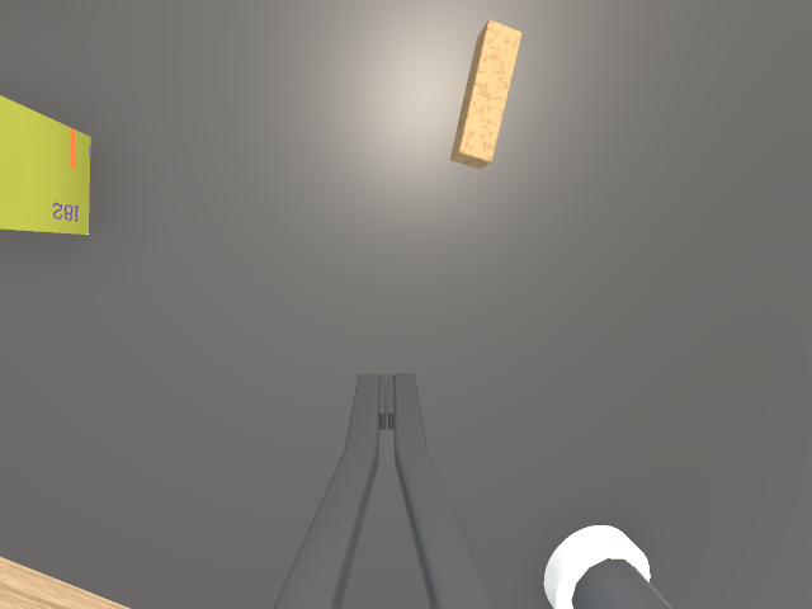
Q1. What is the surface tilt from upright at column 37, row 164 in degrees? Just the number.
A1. 0

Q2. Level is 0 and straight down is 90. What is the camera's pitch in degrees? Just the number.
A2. 77

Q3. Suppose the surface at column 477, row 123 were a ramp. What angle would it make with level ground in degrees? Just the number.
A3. 0

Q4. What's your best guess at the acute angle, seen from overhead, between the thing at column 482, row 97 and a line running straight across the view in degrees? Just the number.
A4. 78

